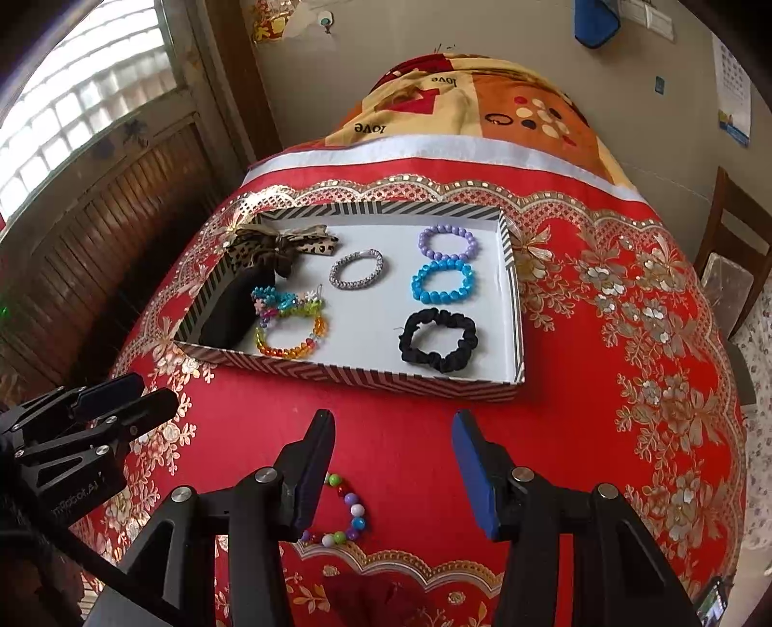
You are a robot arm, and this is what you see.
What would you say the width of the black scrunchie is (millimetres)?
It's about 60 mm across.
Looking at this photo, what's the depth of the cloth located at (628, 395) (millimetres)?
About 201 mm from the camera.
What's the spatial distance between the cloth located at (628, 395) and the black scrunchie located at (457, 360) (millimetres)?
About 168 mm apart.
